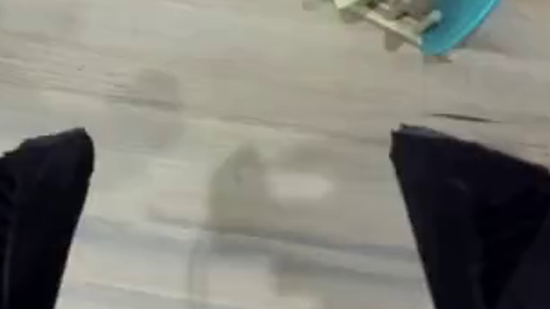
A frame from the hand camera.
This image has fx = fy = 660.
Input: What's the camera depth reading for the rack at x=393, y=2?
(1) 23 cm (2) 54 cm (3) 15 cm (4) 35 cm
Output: 2
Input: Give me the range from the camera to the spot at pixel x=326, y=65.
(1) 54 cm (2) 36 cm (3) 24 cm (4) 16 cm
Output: 1
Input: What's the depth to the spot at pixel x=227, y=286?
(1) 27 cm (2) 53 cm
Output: 2
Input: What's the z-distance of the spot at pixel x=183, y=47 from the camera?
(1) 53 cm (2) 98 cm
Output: 1
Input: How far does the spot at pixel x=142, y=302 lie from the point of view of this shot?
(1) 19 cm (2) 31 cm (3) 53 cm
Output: 3
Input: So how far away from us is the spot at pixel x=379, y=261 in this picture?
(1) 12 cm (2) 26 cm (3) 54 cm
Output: 3
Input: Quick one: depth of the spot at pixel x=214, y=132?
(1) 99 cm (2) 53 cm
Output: 2
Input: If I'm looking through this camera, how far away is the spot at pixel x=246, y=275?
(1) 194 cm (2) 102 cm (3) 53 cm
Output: 3
